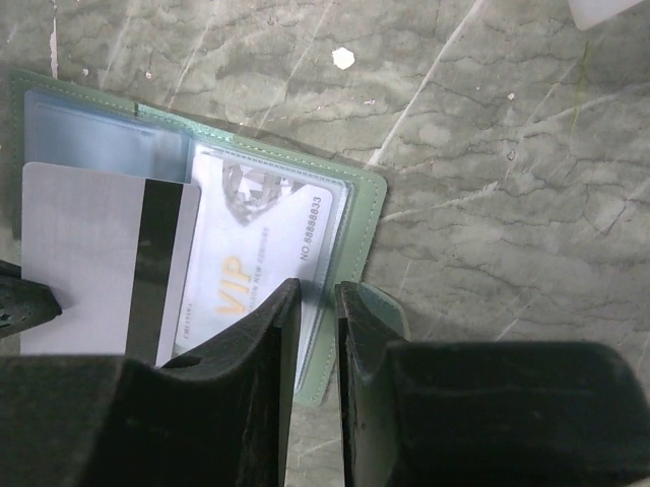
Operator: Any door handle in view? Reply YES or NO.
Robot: NO
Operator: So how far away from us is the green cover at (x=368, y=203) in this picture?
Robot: 14.4 centimetres
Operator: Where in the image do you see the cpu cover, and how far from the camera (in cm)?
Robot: No cpu cover visible
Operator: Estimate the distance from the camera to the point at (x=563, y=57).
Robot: 11.8 centimetres
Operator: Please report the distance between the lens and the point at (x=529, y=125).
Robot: 12.5 centimetres
